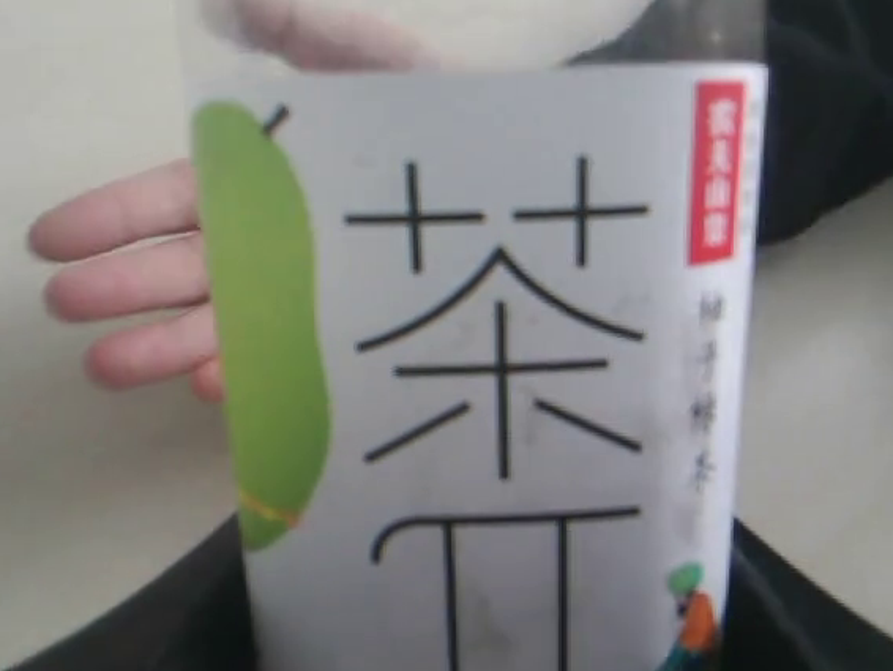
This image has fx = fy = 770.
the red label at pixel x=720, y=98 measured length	1.6 centimeters
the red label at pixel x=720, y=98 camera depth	7.0 centimeters
